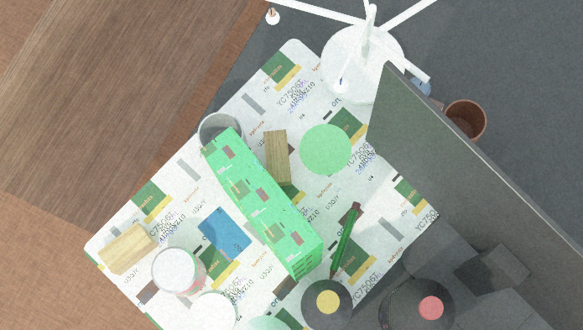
The estimated depth of the box located at (264, 204) from the camera is 1.04 m.
The z-distance from the camera to the block located at (278, 156) is 1.32 m.
The depth of the surface at (329, 40) is 1.39 m.
